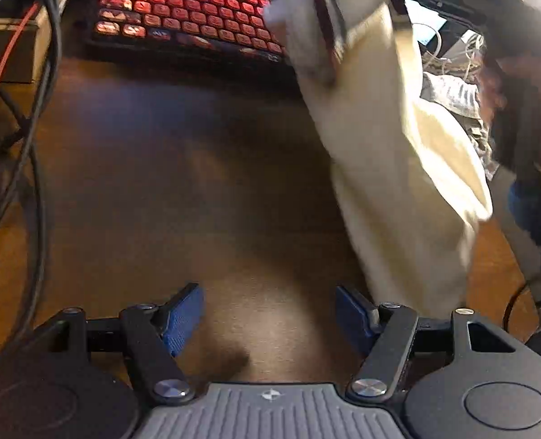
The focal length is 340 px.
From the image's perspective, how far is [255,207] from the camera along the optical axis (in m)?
0.233

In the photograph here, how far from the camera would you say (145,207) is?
18.9cm

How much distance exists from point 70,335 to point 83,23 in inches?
11.83

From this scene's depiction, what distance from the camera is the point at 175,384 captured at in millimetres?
62

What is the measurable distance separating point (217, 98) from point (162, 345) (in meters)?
0.244

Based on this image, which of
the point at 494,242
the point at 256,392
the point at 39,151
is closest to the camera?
the point at 256,392

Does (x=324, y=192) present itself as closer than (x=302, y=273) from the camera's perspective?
No

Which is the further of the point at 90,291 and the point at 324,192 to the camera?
the point at 324,192

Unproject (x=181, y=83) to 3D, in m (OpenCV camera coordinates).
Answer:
(-0.077, -0.118, 0.266)

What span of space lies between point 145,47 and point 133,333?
248 mm

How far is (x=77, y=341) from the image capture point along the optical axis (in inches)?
2.90

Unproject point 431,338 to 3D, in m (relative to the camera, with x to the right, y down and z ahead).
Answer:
(0.049, 0.037, 0.090)

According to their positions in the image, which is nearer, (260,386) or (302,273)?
(260,386)

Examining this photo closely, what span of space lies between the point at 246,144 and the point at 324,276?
0.120 m

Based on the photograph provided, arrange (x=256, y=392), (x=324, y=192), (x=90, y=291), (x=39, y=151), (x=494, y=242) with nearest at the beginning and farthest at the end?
(x=256, y=392)
(x=90, y=291)
(x=39, y=151)
(x=324, y=192)
(x=494, y=242)

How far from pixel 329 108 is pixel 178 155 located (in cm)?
11.0

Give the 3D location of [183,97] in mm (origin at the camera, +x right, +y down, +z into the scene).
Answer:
(-72, -101, 258)

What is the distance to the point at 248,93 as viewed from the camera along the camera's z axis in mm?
305

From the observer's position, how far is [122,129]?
0.210m

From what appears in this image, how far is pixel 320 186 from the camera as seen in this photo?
0.923 ft

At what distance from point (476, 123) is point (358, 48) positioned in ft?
1.095

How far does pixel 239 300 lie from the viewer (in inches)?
7.45

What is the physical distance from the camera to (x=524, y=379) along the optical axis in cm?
5.3
